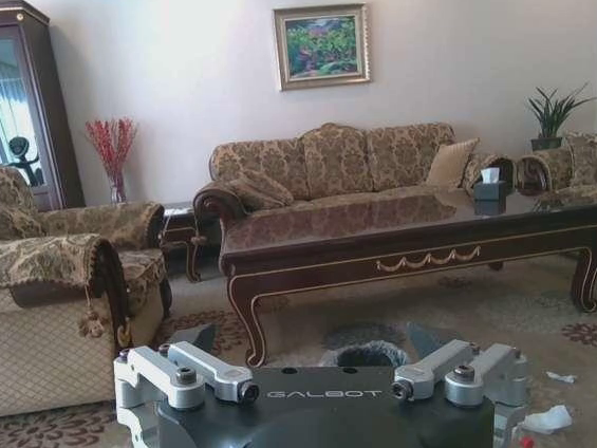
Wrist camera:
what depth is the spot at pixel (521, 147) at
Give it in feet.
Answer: Roughly 12.9 feet
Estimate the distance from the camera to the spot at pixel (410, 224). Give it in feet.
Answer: Roughly 5.7 feet
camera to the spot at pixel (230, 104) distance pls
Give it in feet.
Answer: Roughly 11.7 feet
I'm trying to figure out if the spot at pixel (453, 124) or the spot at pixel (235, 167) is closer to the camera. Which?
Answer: The spot at pixel (235, 167)
